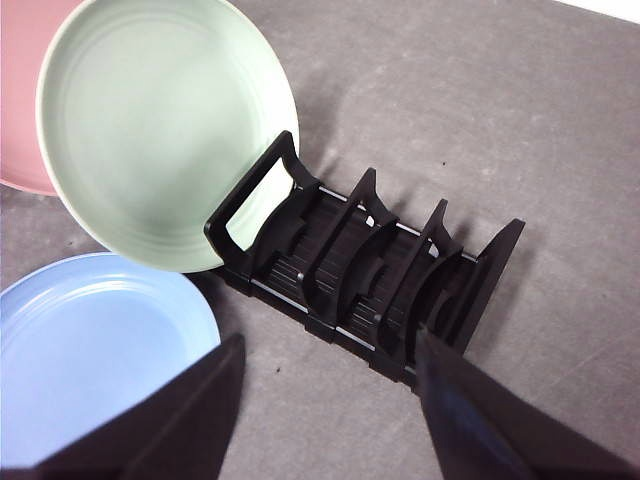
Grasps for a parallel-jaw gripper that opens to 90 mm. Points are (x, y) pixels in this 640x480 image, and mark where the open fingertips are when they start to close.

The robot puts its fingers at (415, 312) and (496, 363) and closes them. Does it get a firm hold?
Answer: Yes

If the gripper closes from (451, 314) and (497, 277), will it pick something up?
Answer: No

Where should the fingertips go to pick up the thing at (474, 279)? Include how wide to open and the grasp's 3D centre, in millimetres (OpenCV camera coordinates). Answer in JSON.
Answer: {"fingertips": [[452, 279], [502, 304]], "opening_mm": 37, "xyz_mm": [103, 36, 311]}

